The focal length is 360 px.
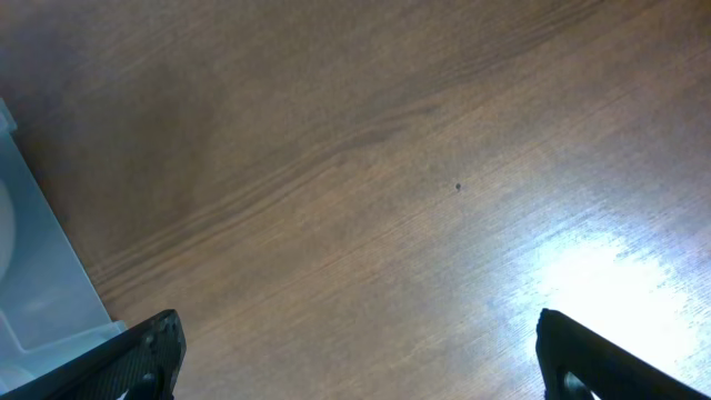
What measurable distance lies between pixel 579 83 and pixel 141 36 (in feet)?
1.338

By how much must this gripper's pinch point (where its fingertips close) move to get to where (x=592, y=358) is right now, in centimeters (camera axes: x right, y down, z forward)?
(4.8, -0.3, -2.4)

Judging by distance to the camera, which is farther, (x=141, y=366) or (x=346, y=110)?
(x=346, y=110)

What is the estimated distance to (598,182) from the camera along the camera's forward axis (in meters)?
0.320

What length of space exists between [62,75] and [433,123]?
1.157 feet

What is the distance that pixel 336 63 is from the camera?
331 mm

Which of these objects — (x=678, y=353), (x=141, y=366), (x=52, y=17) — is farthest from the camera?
(x=52, y=17)

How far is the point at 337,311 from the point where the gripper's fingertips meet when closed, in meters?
0.239

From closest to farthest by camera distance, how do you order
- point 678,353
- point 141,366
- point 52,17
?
1. point 141,366
2. point 678,353
3. point 52,17

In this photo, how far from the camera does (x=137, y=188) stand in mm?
333

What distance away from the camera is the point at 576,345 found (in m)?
0.075

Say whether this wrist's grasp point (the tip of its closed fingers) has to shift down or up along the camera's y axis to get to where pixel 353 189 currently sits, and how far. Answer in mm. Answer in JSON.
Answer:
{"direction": "up", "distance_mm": 43}

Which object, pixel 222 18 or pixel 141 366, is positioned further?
pixel 222 18

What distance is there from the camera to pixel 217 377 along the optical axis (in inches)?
12.83

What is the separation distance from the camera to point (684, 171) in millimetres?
318

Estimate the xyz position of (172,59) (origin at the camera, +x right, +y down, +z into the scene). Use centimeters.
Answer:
(-16.9, -13.1, 33.6)

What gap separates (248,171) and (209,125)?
0.188 ft

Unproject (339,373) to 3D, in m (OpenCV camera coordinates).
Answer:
(-0.012, 0.157, 0.323)

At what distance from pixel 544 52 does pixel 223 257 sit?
34.6cm

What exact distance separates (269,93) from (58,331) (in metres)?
0.294

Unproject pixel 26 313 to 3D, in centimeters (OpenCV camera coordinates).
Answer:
(-30.3, 10.7, 33.2)

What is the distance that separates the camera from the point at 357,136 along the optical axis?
32.8 cm

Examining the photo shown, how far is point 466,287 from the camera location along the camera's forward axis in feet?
1.055

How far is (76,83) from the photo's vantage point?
1.110ft

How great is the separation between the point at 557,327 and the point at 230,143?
0.306 m

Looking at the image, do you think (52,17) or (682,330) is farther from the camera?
(52,17)

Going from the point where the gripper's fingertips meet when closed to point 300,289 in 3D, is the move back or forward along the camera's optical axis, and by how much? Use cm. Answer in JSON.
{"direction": "forward", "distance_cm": 23.1}
